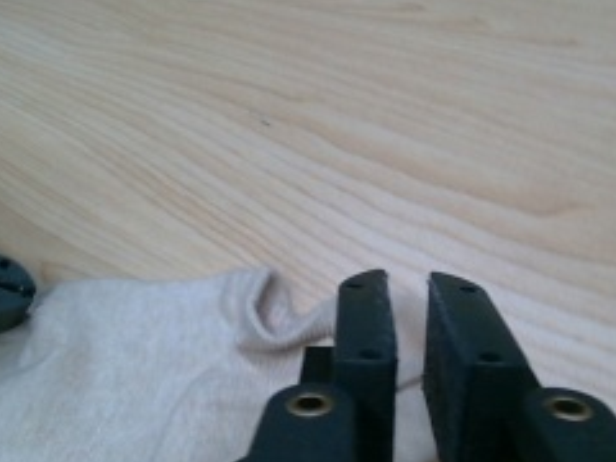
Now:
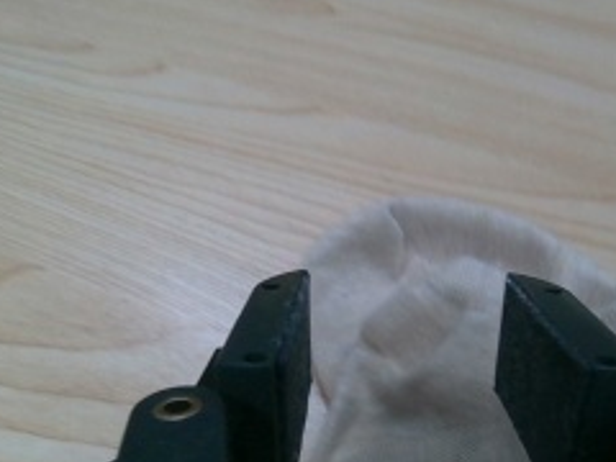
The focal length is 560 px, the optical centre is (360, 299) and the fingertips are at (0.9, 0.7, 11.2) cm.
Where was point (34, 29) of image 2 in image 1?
[522, 29]
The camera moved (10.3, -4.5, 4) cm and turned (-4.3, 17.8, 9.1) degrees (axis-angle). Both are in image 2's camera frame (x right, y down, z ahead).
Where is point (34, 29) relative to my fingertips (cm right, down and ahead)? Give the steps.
In image 1: (522, 29)
Lens distortion: small
Without the rotation = (522, 29) rotated by (4.3, -17.8, -9.1) degrees = (299, -25)
Disparity in x = 299 − 34 = 265 px
Pixels from centre = 299 − 360 = -61 px
Depth = (focal length × move right − pixels from centre × move ahead) ÷ disparity = (560 × 10.3 − (-61) × 4) ÷ 265 = (5768 − (-244)) ÷ 265 = 6012 ÷ 265 = 22.7 cm
Right of the camera ≈ -13.4 cm
Down from the camera ≈ -11.1 cm
From the fingertips = (right, down, depth) − fingertips = (-13.4, -11.1, 22.7) − (0.9, 0.7, 11.2) = (-14.3, -11.8, 11.5) cm
Between the fingers? no
